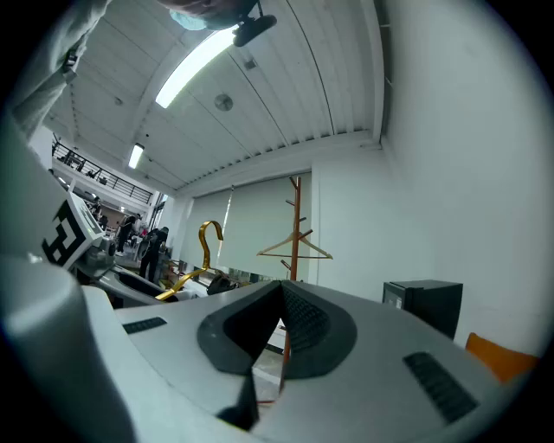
Tell me the distance from the camera to point 330,279.
About 4.0 ft.
whats closer to the camera point 285,219 or point 399,237
Point 399,237.
In this picture, how far from the camera is point 315,158?
About 5.9 ft.
For point 360,217 and point 251,298, how much farther from the camera is the first?
About 4.0 ft.
Point 220,195 — depth?
About 9.6 ft.
Tell me how far it is between point 330,279 and point 285,219.
About 3.4 ft.
